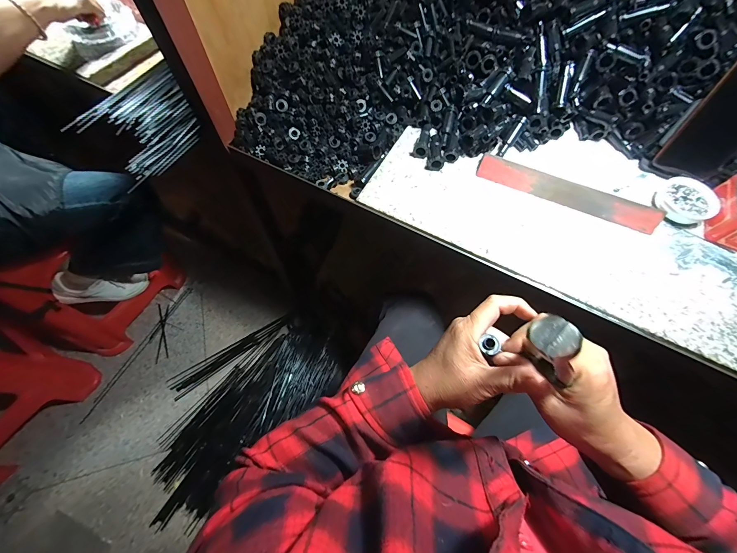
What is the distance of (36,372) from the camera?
3.205 feet

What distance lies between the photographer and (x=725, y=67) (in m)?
0.46

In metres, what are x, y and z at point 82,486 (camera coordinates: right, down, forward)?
(-0.895, 0.659, 0.981)

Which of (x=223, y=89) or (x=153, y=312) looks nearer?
(x=223, y=89)

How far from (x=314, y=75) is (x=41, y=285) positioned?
958 mm

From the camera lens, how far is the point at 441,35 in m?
0.52

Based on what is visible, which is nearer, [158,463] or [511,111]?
[511,111]

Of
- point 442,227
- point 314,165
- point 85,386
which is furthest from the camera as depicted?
point 85,386

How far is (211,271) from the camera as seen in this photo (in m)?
1.29

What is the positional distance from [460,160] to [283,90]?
0.31 meters

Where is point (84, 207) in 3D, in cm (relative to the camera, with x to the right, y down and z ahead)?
(-64.5, -15.7, 71.2)

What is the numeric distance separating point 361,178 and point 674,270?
45.6 centimetres

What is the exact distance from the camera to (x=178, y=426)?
3.474ft

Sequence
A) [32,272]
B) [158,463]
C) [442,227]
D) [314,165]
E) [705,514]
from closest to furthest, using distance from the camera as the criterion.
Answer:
[705,514] < [442,227] < [314,165] < [32,272] < [158,463]

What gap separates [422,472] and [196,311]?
1.24 metres

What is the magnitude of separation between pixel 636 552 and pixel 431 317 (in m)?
0.41

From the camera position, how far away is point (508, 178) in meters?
0.48

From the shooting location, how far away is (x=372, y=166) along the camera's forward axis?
1.651ft

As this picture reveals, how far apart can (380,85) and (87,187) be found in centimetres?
70.2

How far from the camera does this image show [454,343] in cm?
27.7

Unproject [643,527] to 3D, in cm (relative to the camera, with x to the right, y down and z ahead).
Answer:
(20.4, 18.6, 23.3)

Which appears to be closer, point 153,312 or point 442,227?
point 442,227

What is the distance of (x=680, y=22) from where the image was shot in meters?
0.45
